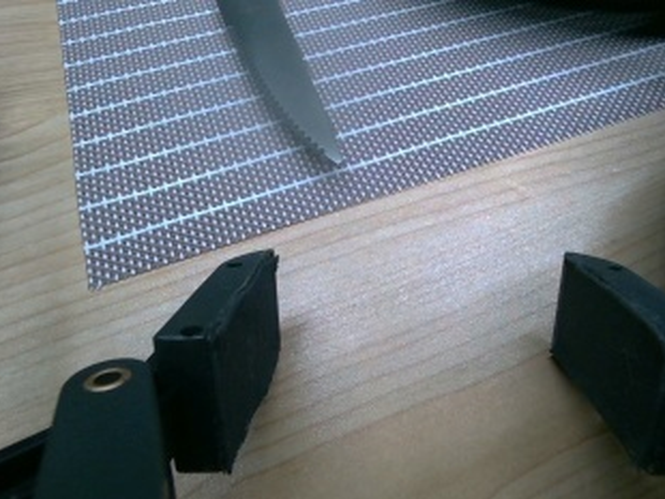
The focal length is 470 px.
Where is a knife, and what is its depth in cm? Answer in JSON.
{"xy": [299, 97], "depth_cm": 13.6}
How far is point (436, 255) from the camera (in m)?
0.12
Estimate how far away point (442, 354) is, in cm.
10.4
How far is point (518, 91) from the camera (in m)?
0.15
